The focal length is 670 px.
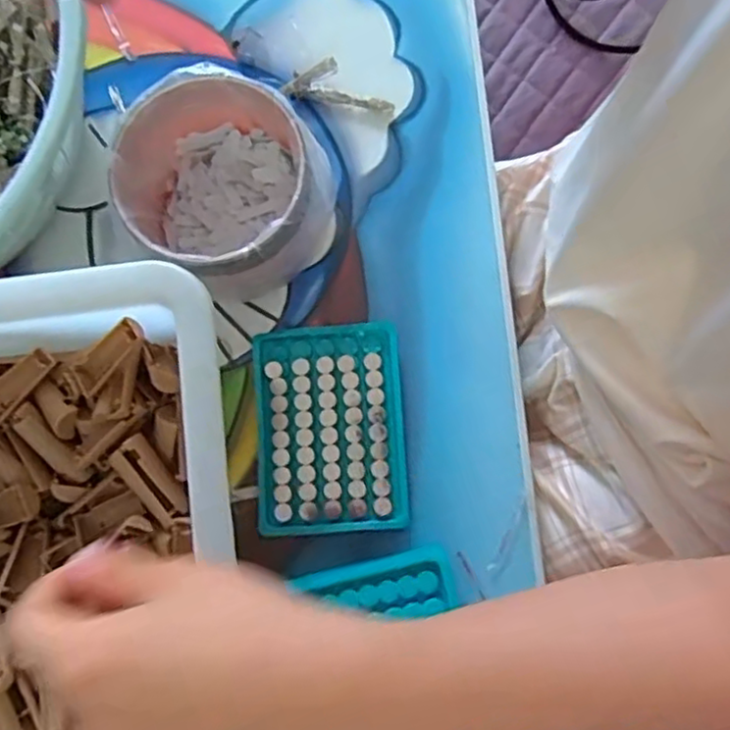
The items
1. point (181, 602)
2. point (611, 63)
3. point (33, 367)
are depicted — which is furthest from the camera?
point (611, 63)

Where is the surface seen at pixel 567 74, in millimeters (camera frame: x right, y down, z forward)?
(164, -235, 545)

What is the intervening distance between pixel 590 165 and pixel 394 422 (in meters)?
0.191

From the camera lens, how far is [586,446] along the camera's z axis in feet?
1.390

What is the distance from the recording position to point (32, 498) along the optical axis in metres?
0.381

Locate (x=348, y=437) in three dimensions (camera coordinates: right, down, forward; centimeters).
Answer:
(-1.0, 4.6, 43.2)

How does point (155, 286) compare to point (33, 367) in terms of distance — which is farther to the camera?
point (33, 367)

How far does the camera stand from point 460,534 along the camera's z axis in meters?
0.425

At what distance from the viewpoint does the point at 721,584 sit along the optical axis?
0.877 ft

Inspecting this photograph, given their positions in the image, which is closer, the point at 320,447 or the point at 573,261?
the point at 573,261

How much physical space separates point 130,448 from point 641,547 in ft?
0.973

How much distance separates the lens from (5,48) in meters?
0.422

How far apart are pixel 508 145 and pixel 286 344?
27.3 cm

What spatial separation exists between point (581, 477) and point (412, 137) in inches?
10.08

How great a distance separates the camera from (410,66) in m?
0.476

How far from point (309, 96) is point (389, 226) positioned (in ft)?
0.353

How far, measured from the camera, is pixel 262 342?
447mm

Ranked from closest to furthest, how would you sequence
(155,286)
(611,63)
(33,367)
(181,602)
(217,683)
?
(217,683)
(181,602)
(155,286)
(33,367)
(611,63)

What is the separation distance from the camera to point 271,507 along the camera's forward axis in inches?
16.84

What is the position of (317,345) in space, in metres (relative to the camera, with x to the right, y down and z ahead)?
(-0.031, -0.013, 0.443)

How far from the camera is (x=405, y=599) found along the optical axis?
1.266 feet

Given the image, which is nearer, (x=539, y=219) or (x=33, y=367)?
(x=33, y=367)
